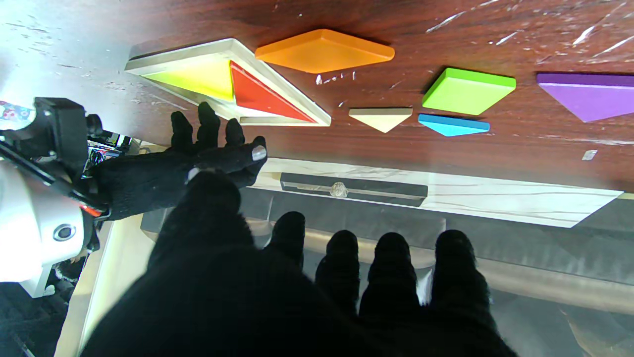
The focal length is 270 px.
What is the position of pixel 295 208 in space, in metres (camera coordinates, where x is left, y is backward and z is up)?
(0.062, -0.703, -0.088)

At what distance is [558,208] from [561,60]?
0.451 meters

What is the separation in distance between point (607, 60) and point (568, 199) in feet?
1.478

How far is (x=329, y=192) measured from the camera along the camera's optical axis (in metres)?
0.662

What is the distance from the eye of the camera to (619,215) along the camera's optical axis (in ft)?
1.484

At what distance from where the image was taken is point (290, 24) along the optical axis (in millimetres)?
170

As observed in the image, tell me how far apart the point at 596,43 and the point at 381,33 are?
112mm

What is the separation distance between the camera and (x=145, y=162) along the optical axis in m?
0.221

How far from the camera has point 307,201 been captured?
695 millimetres

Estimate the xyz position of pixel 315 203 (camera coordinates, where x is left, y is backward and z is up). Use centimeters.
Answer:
(0.9, -68.5, -7.1)

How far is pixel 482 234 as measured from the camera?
1.731ft

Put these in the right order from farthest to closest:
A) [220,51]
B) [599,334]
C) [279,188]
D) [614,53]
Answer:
[279,188], [599,334], [220,51], [614,53]

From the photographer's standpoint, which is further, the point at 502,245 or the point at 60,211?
the point at 502,245

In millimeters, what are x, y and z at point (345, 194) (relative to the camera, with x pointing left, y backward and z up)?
(-62, -642, -45)

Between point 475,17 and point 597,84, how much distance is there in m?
0.097

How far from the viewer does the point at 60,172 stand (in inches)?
6.99

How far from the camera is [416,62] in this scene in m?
0.186

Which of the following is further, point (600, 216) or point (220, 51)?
point (600, 216)

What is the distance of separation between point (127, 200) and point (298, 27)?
0.607 feet

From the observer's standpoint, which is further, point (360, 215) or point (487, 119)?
point (360, 215)

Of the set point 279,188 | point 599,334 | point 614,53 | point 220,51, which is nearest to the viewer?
point 614,53

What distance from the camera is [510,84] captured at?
0.183 meters

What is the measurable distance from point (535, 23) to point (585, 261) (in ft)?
1.738
